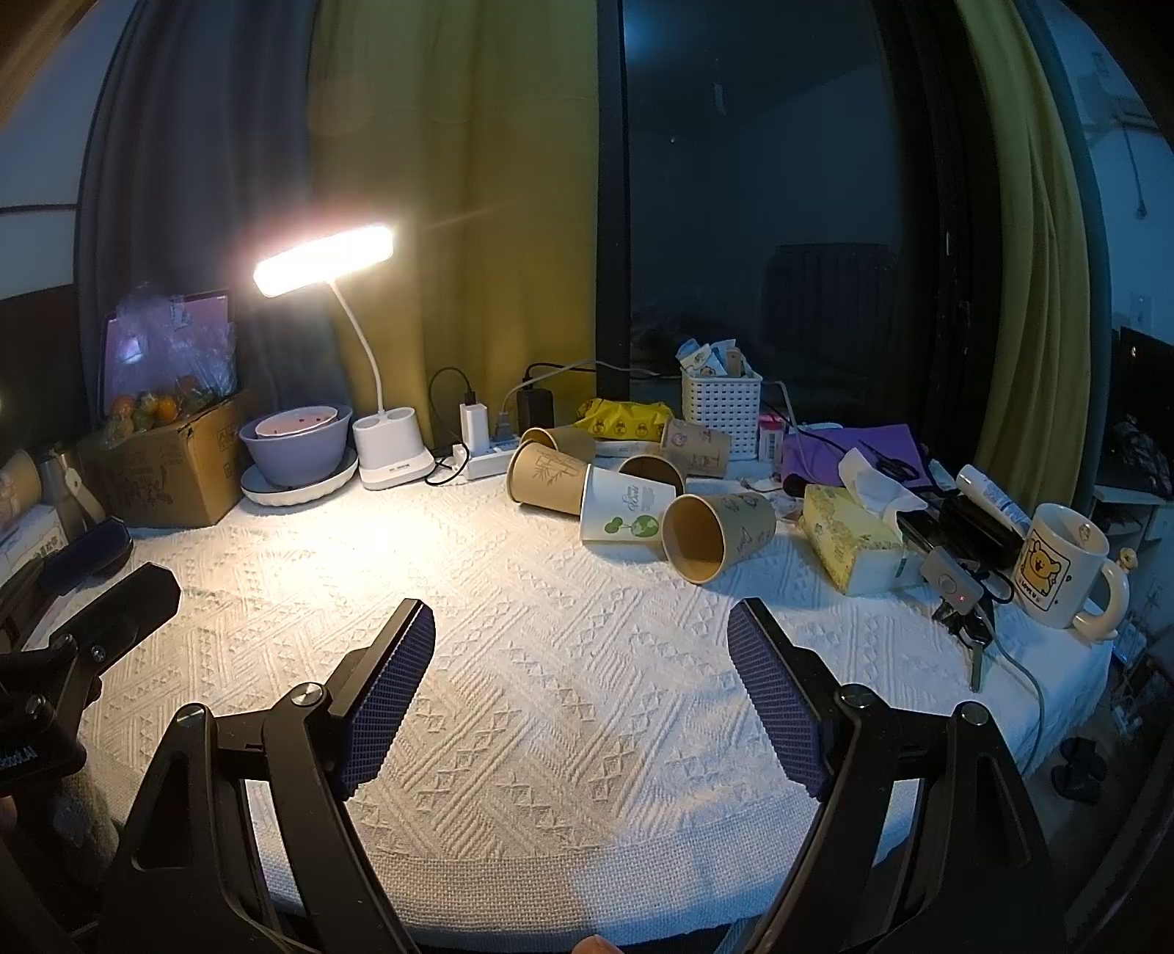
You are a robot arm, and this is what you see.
Query: Nudge the purple folder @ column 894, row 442 a little rightward in the picture: are the brown paper cup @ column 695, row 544 and the purple folder then closer together or further apart?
Result: further apart
Query: Which way, right or left, should you tell someone standing in front of the camera and facing it to turn so the purple folder is straight ahead?
Result: left
